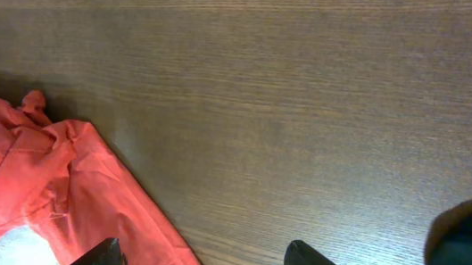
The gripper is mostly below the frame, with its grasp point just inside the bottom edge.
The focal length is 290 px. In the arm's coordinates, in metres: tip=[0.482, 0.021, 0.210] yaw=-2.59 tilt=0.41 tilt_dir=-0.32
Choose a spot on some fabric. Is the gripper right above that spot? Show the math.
Fabric: at (53, 184)
Where the gripper would land: (260, 159)
Error right in the image: about -0.233 m
Error up in the image: about -0.037 m
Image right, in the arm's axes = (cos(yaw), sin(yaw)) = (cos(-2.59), sin(-2.59)) = (-0.852, -0.524)
Image up, in the arm's axes = (-sin(yaw), cos(yaw)) = (0.524, -0.852)
Move = error right * image right + error up * image up = -0.233 * (-0.852, -0.524) + (-0.037) * (0.524, -0.852) = (0.179, 0.154) m
Goal = tip + move = (0.482, 0.021) + (0.179, 0.154) = (0.661, 0.175) m
Distance to move = sqrt(0.179^2 + 0.154^2) = 0.236 m
Lined up (within 0.02 m)? 0.236 >= 0.02, so no
